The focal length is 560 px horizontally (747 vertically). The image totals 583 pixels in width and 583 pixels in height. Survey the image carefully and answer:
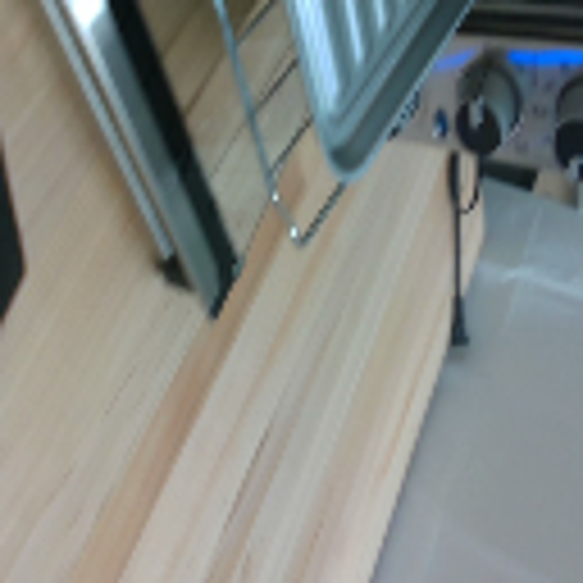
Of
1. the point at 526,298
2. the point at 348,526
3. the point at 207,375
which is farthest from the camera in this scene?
the point at 526,298

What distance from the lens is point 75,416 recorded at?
0.916 ft

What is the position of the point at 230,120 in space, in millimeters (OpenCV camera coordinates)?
(-37, -76, 339)

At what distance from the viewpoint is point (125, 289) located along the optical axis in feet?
0.96

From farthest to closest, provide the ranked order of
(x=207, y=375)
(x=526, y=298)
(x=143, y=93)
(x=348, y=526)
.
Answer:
(x=526, y=298), (x=348, y=526), (x=207, y=375), (x=143, y=93)

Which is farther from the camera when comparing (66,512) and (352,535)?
(352,535)

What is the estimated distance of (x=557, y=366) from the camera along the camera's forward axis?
78.9cm

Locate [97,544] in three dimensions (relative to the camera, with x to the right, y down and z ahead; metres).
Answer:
(-0.104, 0.102, 0.305)

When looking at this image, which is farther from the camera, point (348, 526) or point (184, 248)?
point (348, 526)

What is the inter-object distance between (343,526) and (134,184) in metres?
0.39

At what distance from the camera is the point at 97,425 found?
292 mm

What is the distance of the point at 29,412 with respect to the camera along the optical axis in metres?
0.26

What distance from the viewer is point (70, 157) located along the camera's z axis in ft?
0.84

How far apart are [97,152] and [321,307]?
24.2cm

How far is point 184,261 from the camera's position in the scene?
291 mm

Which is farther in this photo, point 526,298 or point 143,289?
point 526,298

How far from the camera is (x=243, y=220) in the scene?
366 millimetres

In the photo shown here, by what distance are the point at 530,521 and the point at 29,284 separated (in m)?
0.65

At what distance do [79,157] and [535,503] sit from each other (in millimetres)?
655

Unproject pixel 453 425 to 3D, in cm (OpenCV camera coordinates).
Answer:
(21.9, 13.8, 76.8)

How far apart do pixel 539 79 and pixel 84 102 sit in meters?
0.29

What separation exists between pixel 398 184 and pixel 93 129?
35.7cm

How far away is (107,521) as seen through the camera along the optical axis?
307 mm
